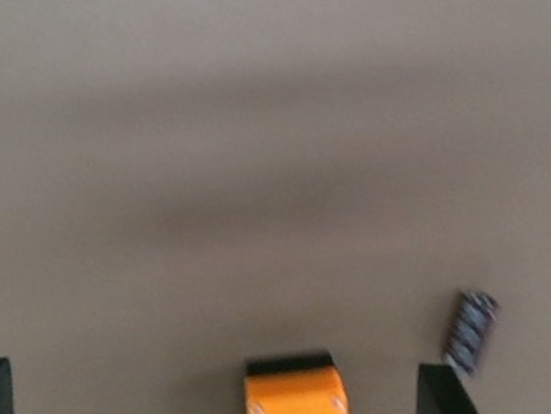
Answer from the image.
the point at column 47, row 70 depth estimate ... 50 centimetres
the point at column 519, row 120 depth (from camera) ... 54 centimetres
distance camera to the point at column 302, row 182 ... 54 centimetres
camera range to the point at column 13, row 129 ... 51 centimetres
